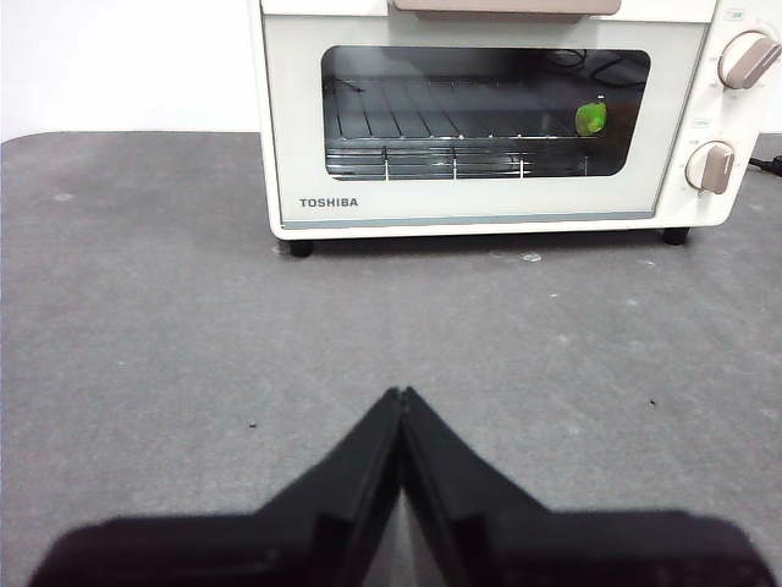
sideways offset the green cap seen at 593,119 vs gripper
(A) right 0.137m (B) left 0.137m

(A) right 0.137m

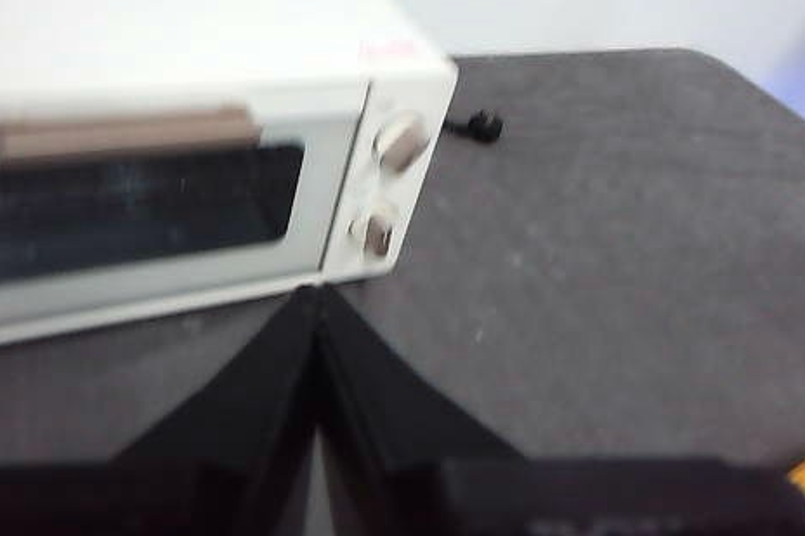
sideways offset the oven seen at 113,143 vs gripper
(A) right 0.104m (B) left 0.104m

(B) left 0.104m

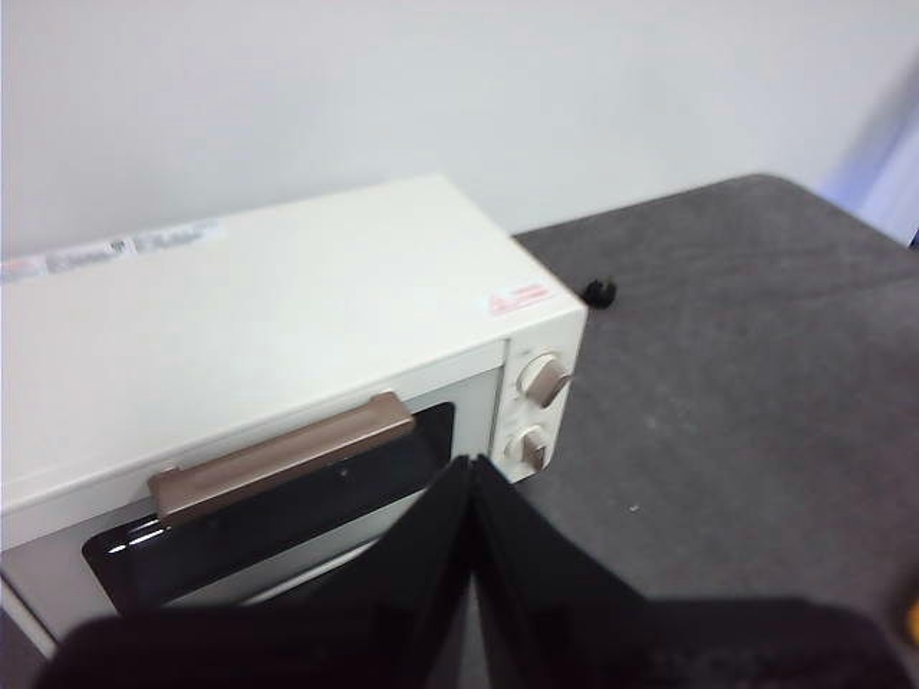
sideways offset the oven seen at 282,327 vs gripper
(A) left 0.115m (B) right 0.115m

(A) left 0.115m

